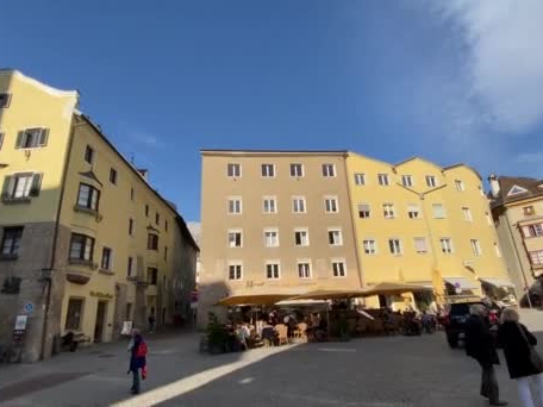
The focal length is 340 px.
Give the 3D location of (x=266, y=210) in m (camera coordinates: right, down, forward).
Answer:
(-0.51, 0.64, 33.03)

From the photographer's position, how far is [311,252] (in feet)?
105

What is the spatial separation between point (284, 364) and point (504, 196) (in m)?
43.0

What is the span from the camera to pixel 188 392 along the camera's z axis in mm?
9632

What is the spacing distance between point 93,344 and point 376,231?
25.7 meters

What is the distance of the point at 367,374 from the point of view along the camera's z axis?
34.5ft

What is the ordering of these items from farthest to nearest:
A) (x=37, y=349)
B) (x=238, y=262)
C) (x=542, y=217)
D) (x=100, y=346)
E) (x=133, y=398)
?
1. (x=542, y=217)
2. (x=238, y=262)
3. (x=100, y=346)
4. (x=37, y=349)
5. (x=133, y=398)

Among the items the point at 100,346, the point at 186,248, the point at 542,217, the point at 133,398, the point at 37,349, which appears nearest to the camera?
the point at 133,398

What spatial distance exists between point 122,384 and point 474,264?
3410cm

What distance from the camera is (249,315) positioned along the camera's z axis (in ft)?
95.9

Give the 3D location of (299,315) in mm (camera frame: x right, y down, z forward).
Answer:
(2138, 8580, 25974)

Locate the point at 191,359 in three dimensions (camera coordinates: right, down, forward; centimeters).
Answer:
(-370, 723, 1571)

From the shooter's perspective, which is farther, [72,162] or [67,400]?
[72,162]

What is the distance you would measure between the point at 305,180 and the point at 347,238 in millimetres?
7221

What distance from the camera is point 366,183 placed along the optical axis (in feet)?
117

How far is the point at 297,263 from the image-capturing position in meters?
31.4

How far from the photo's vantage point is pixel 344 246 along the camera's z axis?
32.4 metres

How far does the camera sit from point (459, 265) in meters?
33.4

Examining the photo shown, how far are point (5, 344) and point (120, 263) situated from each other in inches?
390

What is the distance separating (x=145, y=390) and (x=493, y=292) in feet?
120

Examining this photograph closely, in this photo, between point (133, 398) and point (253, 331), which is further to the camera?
point (253, 331)

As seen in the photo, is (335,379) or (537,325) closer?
(335,379)

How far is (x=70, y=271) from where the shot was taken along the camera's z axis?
824 inches
